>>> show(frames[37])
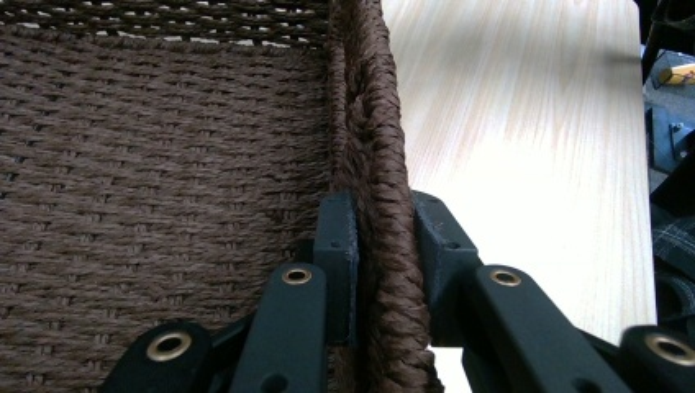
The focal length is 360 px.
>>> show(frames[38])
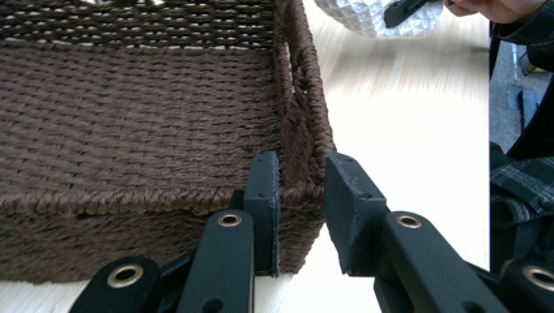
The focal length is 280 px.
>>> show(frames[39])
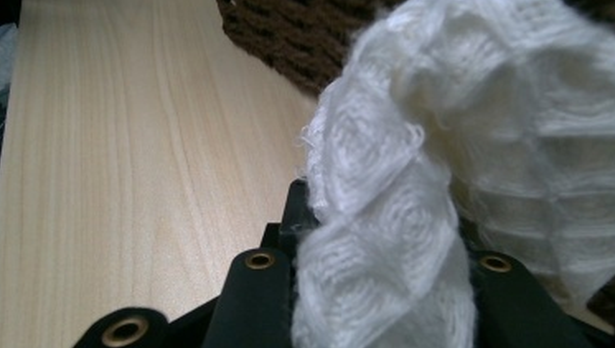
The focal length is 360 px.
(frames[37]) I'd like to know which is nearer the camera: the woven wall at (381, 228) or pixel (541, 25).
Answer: The woven wall at (381, 228)
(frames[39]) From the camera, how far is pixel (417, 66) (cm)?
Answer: 6.0 cm
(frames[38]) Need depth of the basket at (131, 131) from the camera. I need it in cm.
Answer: 27.5 cm
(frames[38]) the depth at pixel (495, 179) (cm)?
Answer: 31.9 cm
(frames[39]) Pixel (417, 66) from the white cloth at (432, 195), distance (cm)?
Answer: 2.2 cm
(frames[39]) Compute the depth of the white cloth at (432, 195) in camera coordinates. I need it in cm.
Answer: 6.0 cm
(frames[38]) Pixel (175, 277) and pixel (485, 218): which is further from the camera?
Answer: Pixel (485, 218)
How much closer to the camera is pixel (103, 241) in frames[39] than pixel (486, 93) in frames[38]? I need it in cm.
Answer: 19.7 cm
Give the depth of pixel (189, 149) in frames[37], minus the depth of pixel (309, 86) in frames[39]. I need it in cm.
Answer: 7.3 cm
